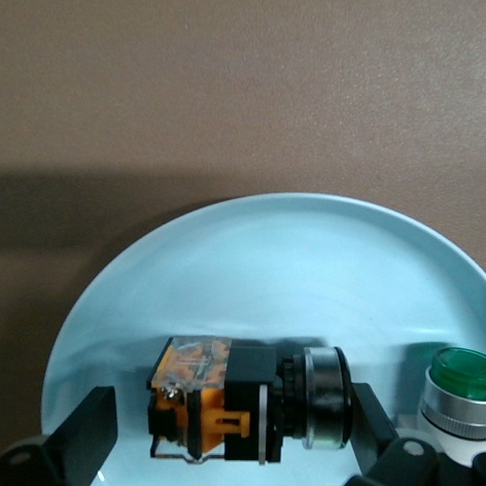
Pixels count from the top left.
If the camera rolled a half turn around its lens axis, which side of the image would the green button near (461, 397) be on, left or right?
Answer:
left
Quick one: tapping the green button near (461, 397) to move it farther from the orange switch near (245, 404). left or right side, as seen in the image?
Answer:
left
